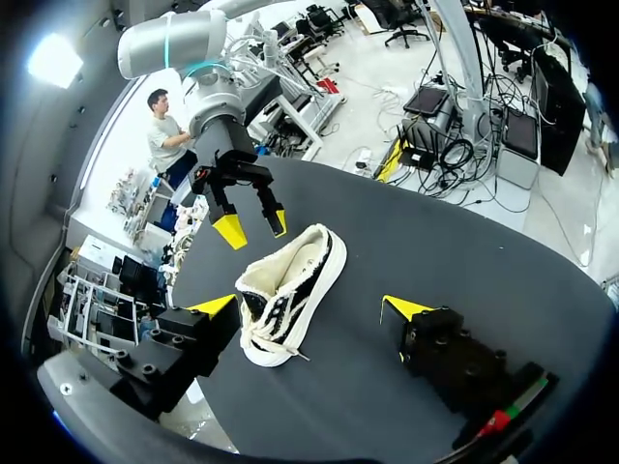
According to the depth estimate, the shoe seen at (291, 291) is 24.2 centimetres from the camera.
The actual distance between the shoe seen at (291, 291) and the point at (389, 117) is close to 163.8 centimetres.
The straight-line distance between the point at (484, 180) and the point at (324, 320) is 102.5 centimetres.
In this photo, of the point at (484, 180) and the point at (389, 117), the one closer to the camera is the point at (484, 180).
